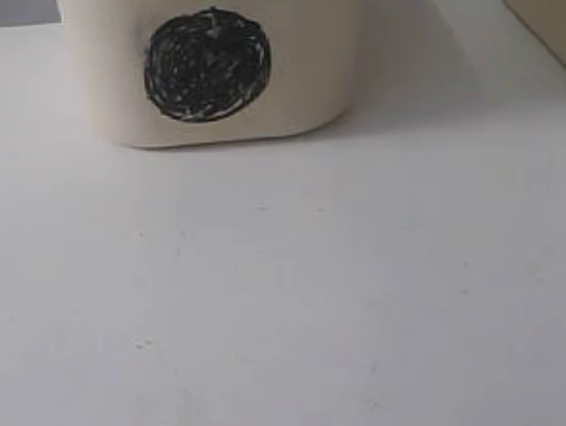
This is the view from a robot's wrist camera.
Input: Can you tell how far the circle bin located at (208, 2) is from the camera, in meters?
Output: About 0.473 meters.
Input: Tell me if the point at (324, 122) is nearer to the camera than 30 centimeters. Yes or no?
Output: No.
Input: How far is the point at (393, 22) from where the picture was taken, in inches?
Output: About 26.6 inches.
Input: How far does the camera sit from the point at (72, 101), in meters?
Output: About 0.591 meters.
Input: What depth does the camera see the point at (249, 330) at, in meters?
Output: About 0.395 meters.
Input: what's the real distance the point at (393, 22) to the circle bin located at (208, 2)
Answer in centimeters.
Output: About 23.4 centimeters.
